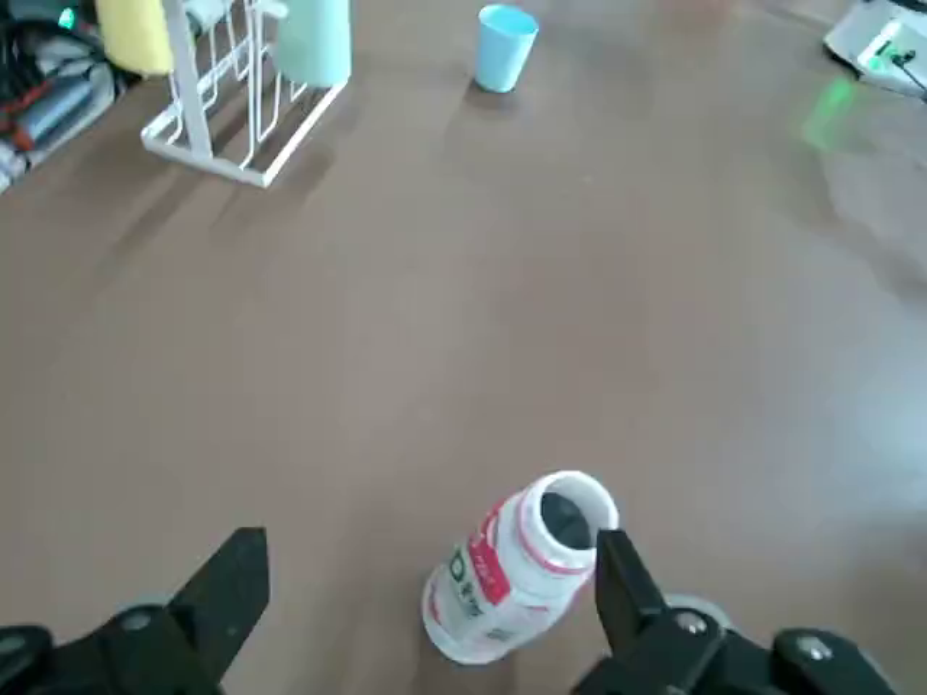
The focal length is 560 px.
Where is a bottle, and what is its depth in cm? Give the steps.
Location: (507, 566)
Endpoints: (479, 529), (565, 611)
Size in the image = sqrt((565 - 479)**2 + (611 - 529)**2) = 119 px
True size ~ 5.2 cm
Depth = focal length * true size / size in the image = 560 * 5.2 / 119 = 24.5 cm
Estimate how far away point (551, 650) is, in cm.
37.5
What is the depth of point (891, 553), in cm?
47.3
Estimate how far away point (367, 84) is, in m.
0.709
